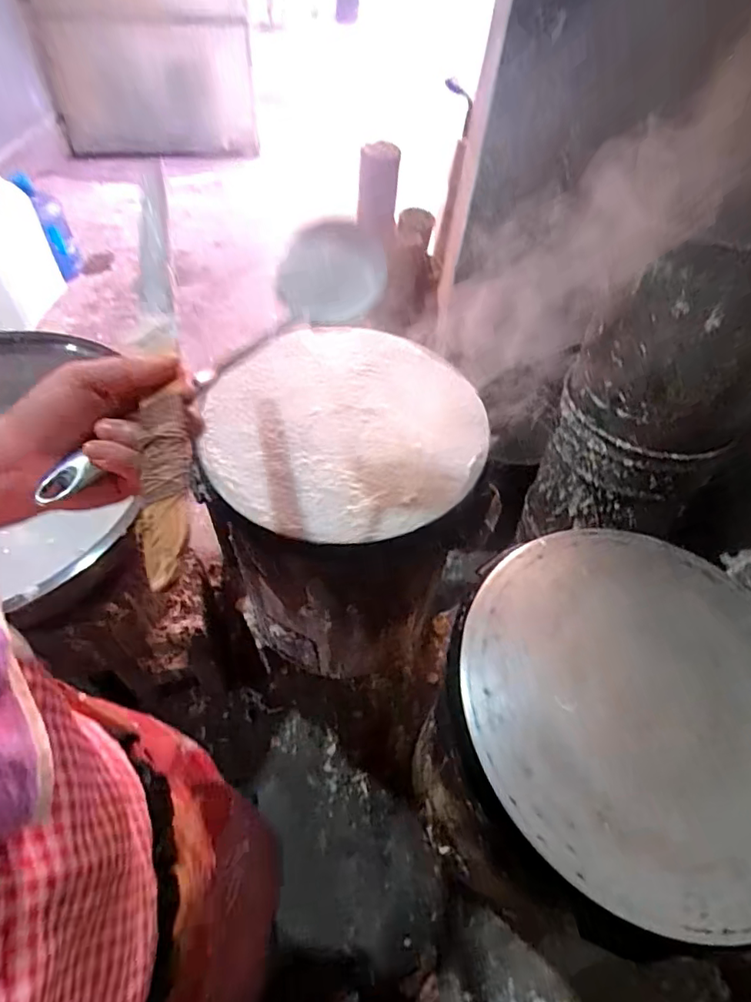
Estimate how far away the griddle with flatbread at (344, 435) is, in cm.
70.5
